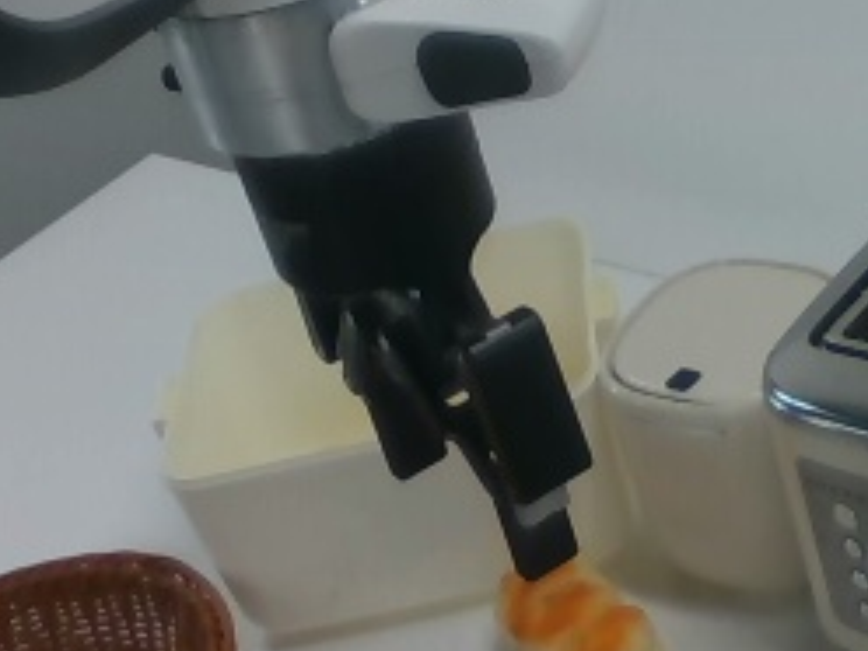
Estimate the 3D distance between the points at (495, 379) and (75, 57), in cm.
16.1
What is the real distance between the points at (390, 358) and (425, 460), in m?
0.105
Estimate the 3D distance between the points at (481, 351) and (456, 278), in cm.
3.1
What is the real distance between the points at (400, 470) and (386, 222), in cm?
15.5
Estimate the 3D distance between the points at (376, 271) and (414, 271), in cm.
1.2
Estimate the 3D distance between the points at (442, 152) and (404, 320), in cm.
6.1
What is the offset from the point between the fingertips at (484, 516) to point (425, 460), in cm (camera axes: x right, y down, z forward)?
-2.5, -1.7, 3.2
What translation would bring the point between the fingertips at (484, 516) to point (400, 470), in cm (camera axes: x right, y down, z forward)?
-3.3, -1.3, 2.7
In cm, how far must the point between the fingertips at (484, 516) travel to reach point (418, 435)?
4.6
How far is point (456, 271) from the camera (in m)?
0.663
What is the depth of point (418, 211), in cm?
64.9
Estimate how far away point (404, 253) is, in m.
0.652
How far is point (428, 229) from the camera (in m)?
0.653
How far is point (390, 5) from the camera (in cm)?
60.9
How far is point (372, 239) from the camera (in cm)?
64.7
